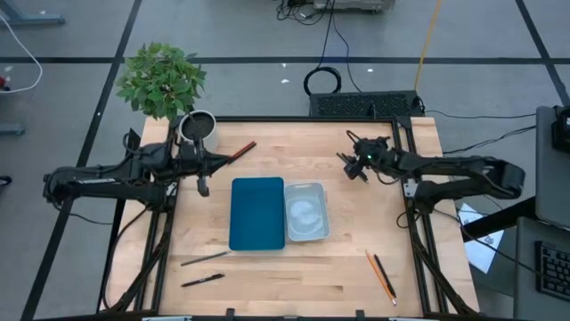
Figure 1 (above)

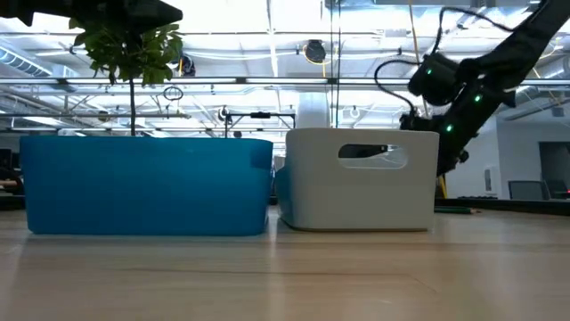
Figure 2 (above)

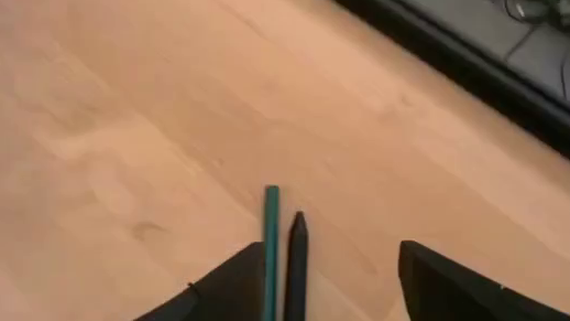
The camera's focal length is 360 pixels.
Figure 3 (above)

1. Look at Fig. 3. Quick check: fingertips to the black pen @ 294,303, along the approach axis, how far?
3.4 cm
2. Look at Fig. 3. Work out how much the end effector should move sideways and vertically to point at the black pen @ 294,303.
1.2 cm to the left, 4.4 cm down
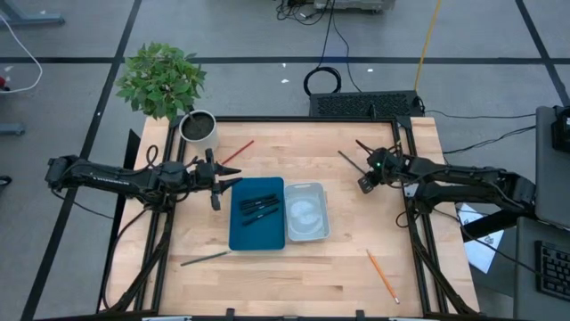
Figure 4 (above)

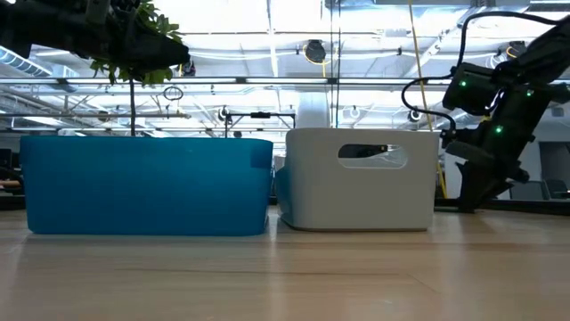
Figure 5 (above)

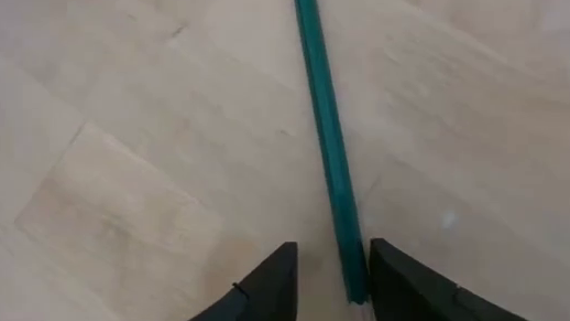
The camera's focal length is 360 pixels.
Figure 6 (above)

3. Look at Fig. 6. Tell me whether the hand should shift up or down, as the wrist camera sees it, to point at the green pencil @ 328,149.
up
